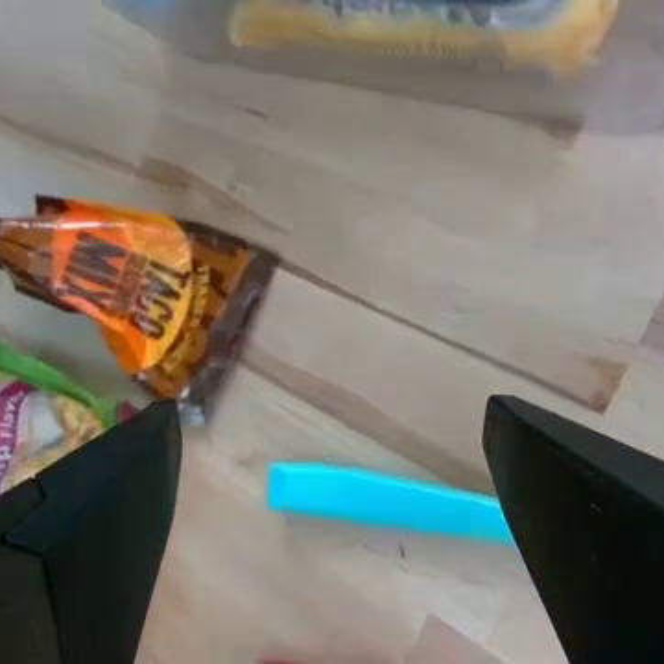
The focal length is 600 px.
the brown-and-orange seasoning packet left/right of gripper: Left.
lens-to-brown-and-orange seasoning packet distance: 253 millimetres.
